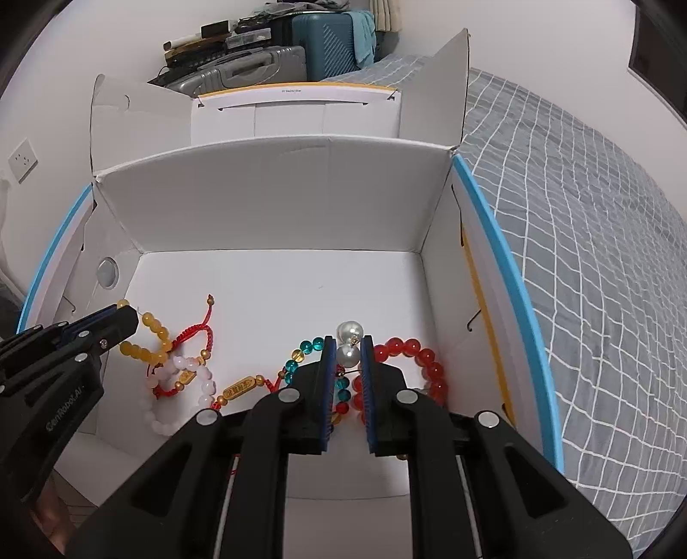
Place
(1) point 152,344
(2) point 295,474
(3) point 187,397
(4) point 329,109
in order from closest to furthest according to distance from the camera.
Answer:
(2) point 295,474 < (3) point 187,397 < (1) point 152,344 < (4) point 329,109

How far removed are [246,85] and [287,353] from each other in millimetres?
692

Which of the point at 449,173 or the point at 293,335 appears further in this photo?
the point at 293,335

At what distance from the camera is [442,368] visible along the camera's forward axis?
0.193 m

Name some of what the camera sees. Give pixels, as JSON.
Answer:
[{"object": "red glass-bead bracelet", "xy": [425, 366]}]

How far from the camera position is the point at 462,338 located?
0.547 feet

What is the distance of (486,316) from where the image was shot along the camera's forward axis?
5.26 inches

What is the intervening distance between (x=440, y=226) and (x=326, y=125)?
26.8 centimetres

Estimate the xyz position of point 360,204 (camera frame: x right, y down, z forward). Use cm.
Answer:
(0.8, -6.4, 21.8)

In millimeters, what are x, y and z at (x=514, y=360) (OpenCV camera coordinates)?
(78, 38, 105)

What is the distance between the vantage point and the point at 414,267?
0.257 m

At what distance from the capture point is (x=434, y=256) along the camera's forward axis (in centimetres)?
22.6

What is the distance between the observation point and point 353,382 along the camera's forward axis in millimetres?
189

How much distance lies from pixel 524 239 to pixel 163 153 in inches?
15.90

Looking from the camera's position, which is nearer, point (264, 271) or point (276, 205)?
point (276, 205)

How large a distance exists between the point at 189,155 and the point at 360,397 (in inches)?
8.96

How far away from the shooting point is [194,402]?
0.567ft

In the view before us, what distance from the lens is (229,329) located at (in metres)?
0.212
